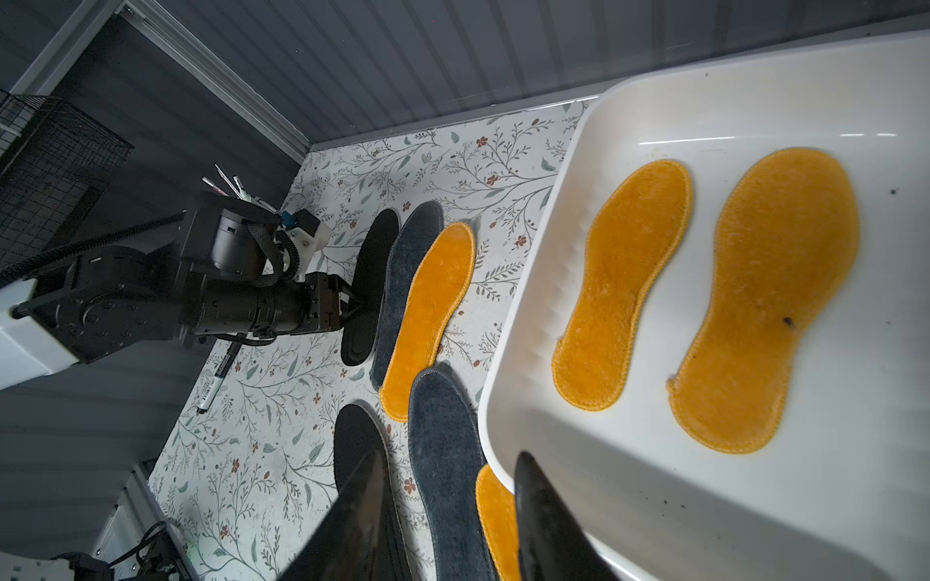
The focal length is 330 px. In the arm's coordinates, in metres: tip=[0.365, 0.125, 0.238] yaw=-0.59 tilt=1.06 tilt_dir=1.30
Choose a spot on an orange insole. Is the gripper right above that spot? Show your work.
Orange insole: at (443, 273)
Spot straight below the gripper: (584, 479)
Gap right in the picture ~ -0.129 m
Gap up in the picture ~ 0.211 m
Picture right, in the arm's axes = (cos(yaw), sin(yaw)) = (cos(-0.59), sin(-0.59)) = (0.831, -0.556)
Picture up, in the arm's axes = (-sin(yaw), cos(yaw)) = (0.556, 0.831)
Move = gap right * picture right + gap up * picture up = -0.129 * (0.831, -0.556) + 0.211 * (0.556, 0.831) = (0.010, 0.247) m
Target = tip + move = (0.365, 0.125) + (0.010, 0.247) = (0.375, 0.372) m
Distance to move = sqrt(0.010**2 + 0.247**2) = 0.247 m
Lined up (within 0.02 m)? 0.247 >= 0.02, so no
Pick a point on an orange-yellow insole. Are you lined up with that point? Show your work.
Orange-yellow insole: at (786, 247)
Spot straight below the gripper: (584, 479)
Gap right in the picture ~ 0.173 m
Gap up in the picture ~ 0.142 m
Picture right, in the arm's axes = (cos(yaw), sin(yaw)) = (cos(-0.59), sin(-0.59)) = (0.831, -0.556)
Picture up, in the arm's axes = (-sin(yaw), cos(yaw)) = (0.556, 0.831)
Move = gap right * picture right + gap up * picture up = 0.173 * (0.831, -0.556) + 0.142 * (0.556, 0.831) = (0.223, 0.022) m
Target = tip + move = (0.365, 0.125) + (0.223, 0.022) = (0.588, 0.147) m
Distance to move = sqrt(0.223**2 + 0.022**2) = 0.224 m
Lined up (within 0.02 m)? 0.224 >= 0.02, so no
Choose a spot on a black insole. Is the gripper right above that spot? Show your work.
Black insole: at (360, 331)
Spot straight below the gripper: (584, 479)
Gap right in the picture ~ -0.267 m
Gap up in the picture ~ 0.165 m
Picture right, in the arm's axes = (cos(yaw), sin(yaw)) = (cos(-0.59), sin(-0.59)) = (0.831, -0.556)
Picture up, in the arm's axes = (-sin(yaw), cos(yaw)) = (0.556, 0.831)
Move = gap right * picture right + gap up * picture up = -0.267 * (0.831, -0.556) + 0.165 * (0.556, 0.831) = (-0.130, 0.286) m
Target = tip + move = (0.365, 0.125) + (-0.130, 0.286) = (0.235, 0.411) m
Distance to move = sqrt((-0.130)**2 + 0.286**2) = 0.314 m
Lined up (within 0.02 m)? 0.314 >= 0.02, so no
